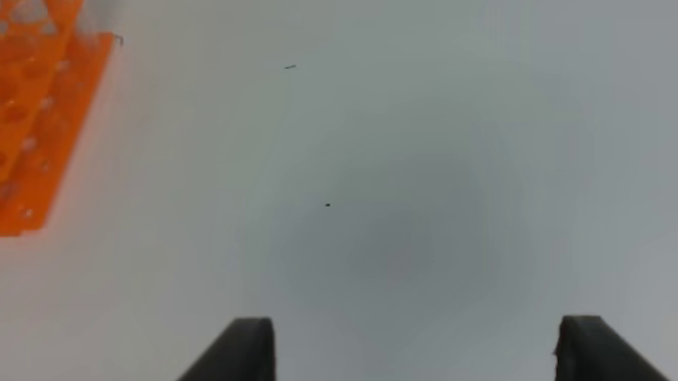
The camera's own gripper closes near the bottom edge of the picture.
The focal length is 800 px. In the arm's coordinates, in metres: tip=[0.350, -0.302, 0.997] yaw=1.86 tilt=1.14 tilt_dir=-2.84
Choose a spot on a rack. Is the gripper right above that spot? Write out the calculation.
Rack: pixel (16, 142)
Spot straight below the gripper: below the picture
Error right in the picture ≈ -0.197 m
Error up in the picture ≈ 0.252 m
Picture right, in the arm's axes = (cos(yaw), sin(yaw)) = (cos(1.86), sin(1.86)) = (-0.285, 0.958)
Picture up, in the arm's axes = (-sin(yaw), cos(yaw)) = (-0.958, -0.285)
Move = error right × picture right + error up × picture up = -0.197 × (-0.285, 0.958) + 0.252 × (-0.958, -0.285) = (-0.185, -0.261) m
Target = tip + move = (0.350, -0.302) + (-0.185, -0.261) = (0.165, -0.563) m
Length of the move = √((-0.185)² + (-0.261)²) = 0.320 m
Lined up (within 0.02 m)? 0.320 ≥ 0.02, so no
